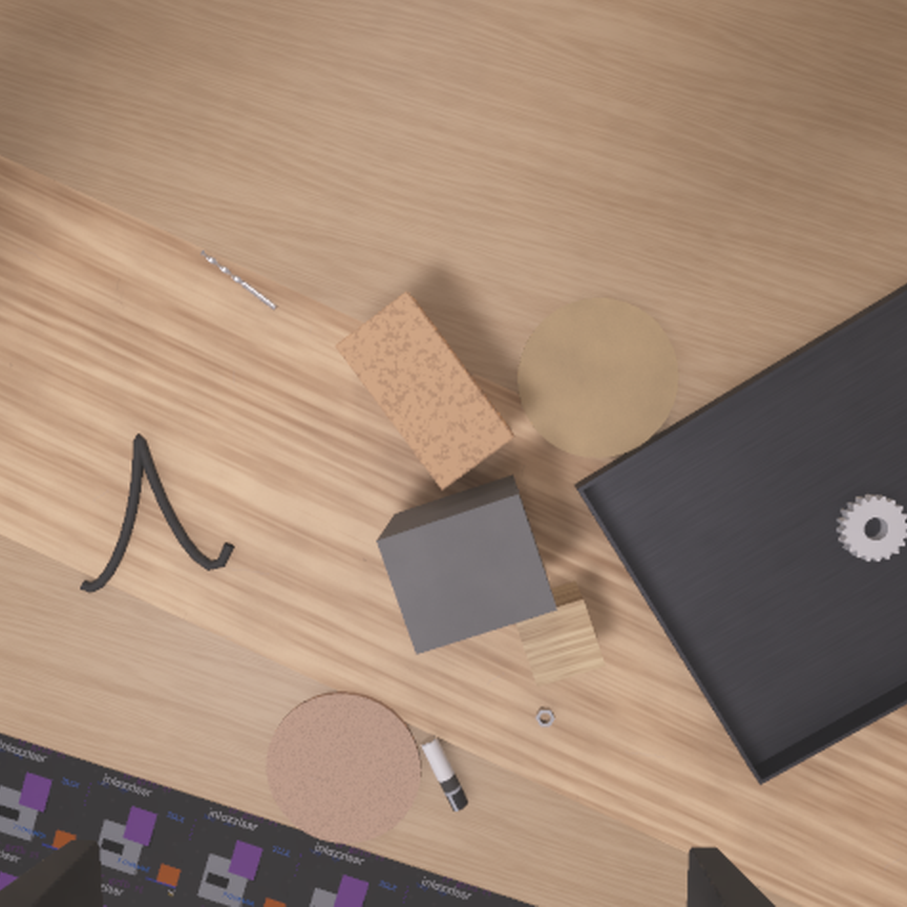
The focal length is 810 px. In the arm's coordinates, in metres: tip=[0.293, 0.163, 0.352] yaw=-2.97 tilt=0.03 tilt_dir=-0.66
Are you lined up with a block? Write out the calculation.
Block: at (464, 566)
Where the gripper would land: (465, 489)
Offset right in the image ≈ 0.003 m
Offset up in the image ≈ -0.026 m
Image right, in the arm's axes = (cos(yaw), sin(yaw)) = (cos(-2.97), sin(-2.97)) = (-0.985, -0.171)
Image up, in the arm's axes = (-sin(yaw), cos(yaw)) = (0.171, -0.985)
Move = offset right × image right + offset up × image up = 0.003 × (-0.985, -0.171) + (-0.026) × (0.171, -0.985) = (-0.007, 0.025) m
Target = tip + move = (0.293, 0.163) + (-0.007, 0.025) = (0.286, 0.188) m
Length of the move = √((-0.007)² + 0.025²) = 0.026 m
Lined up (within 0.02 m)? 0.026 ≥ 0.02, so no
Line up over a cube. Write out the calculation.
Cube: at (562, 638)
Where the gripper would land: (465, 489)
Offset right in the image ≈ 0.053 m
Offset up in the image ≈ -0.074 m
Image right, in the arm's axes = (cos(yaw), sin(yaw)) = (cos(-2.97), sin(-2.97)) = (-0.985, -0.171)
Image up, in the arm's axes = (-sin(yaw), cos(yaw)) = (0.171, -0.985)
Move = offset right × image right + offset up × image up = 0.053 × (-0.985, -0.171) + (-0.074) × (0.171, -0.985) = (-0.065, 0.064) m
Target = tip + move = (0.293, 0.163) + (-0.065, 0.064) = (0.228, 0.227) m
Length of the move = √((-0.065)² + 0.064²) = 0.091 m
Lined up before moving (within 0.02 m)? 0.091 ≥ 0.02, so no
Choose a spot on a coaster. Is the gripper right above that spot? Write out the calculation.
Coaster: at (344, 766)
Where the gripper would land: (465, 489)
Offset right in the image ≈ -0.070 m
Offset up in the image ≈ -0.165 m
Image right, in the arm's axes = (cos(yaw), sin(yaw)) = (cos(-2.97), sin(-2.97)) = (-0.985, -0.171)
Image up, in the arm's axes = (-sin(yaw), cos(yaw)) = (0.171, -0.985)
Move = offset right × image right + offset up × image up = -0.070 × (-0.985, -0.171) + (-0.165) × (0.171, -0.985) = (0.041, 0.174) m
Target = tip + move = (0.293, 0.163) + (0.041, 0.174) = (0.334, 0.337) m
Length of the move = √(0.041² + 0.174²) = 0.179 m
Lined up (within 0.02 m)? 0.179 ≥ 0.02, so no
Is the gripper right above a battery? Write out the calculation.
Battery: at (443, 772)
Where the gripper would land: (465, 489)
Offset right in the image ≈ -0.011 m
Offset up in the image ≈ -0.164 m
Image right, in the arm's axes = (cos(yaw), sin(yaw)) = (cos(-2.97), sin(-2.97)) = (-0.985, -0.171)
Image up, in the arm's axes = (-sin(yaw), cos(yaw)) = (0.171, -0.985)
Move = offset right × image right + offset up × image up = -0.011 × (-0.985, -0.171) + (-0.164) × (0.171, -0.985) = (-0.017, 0.163) m
Target = tip + move = (0.293, 0.163) + (-0.017, 0.163) = (0.276, 0.326) m
Length of the move = √((-0.017)² + 0.163²) = 0.164 m
Lined up (within 0.02 m)? 0.164 ≥ 0.02, so no
